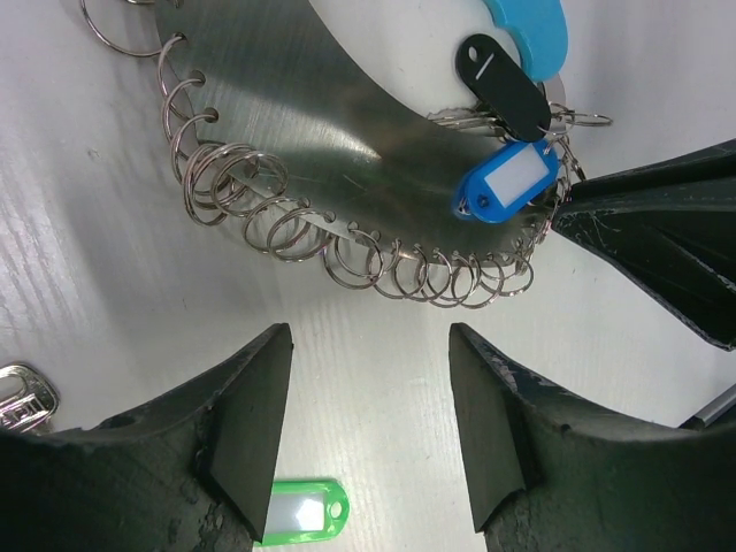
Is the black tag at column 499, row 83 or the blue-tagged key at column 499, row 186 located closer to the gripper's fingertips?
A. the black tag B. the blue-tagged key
B
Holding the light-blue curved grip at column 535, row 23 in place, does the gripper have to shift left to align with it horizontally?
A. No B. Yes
A
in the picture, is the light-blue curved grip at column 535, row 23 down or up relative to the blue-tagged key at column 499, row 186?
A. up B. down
A
